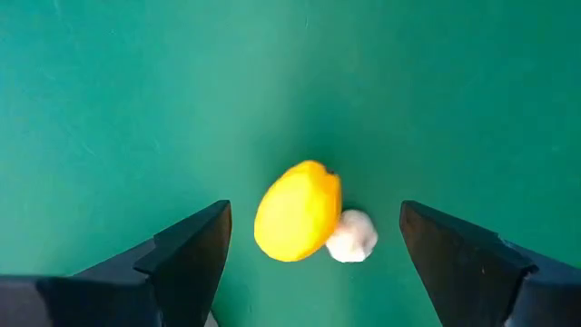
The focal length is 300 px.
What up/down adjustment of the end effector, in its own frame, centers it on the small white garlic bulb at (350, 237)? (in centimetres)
down 5.5 cm

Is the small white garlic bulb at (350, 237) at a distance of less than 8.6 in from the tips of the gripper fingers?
yes

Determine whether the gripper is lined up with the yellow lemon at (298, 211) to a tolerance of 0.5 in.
no

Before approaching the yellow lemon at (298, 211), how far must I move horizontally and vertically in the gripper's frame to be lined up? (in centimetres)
left 0.7 cm / down 3.0 cm

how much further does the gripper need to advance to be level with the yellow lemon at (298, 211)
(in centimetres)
6.1 cm

